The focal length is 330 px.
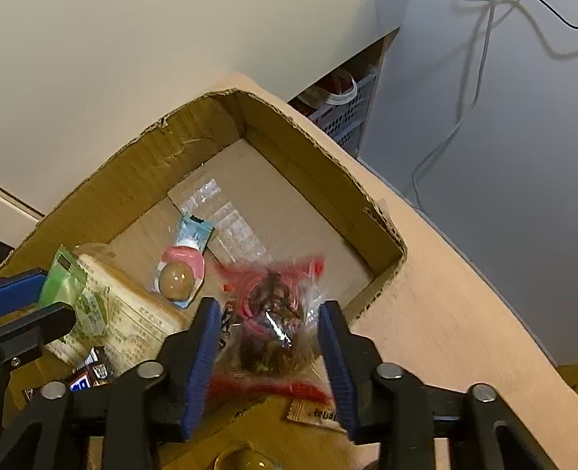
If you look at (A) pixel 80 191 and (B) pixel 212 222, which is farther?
(B) pixel 212 222

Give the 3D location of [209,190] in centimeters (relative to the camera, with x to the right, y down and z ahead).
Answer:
(-6.0, -3.4, 24.1)

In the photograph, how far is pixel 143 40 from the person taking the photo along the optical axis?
0.683 feet

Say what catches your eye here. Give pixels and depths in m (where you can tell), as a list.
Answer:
- brown sachet [313,413]: 0.192 m
- clear-wrapped brown sweet [245,469]
- pink-and-teal packet [184,256]: 0.214 m

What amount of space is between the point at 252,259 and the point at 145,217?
94 millimetres

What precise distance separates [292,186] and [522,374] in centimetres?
24.0

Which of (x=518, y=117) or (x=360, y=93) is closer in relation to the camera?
(x=518, y=117)

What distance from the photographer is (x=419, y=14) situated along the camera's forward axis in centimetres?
44.2

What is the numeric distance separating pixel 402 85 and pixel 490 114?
20.4 cm

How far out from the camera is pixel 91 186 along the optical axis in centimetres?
19.2

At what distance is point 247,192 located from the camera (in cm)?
24.1

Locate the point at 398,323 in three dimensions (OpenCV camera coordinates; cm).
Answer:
(7.6, 6.0, 21.1)

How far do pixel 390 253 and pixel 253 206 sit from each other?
0.107m

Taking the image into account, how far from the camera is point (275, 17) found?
0.959 feet

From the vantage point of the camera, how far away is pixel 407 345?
0.674 feet

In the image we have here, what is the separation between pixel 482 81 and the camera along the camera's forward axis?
1.466 feet

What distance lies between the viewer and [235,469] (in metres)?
0.175

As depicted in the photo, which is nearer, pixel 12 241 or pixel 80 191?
pixel 80 191
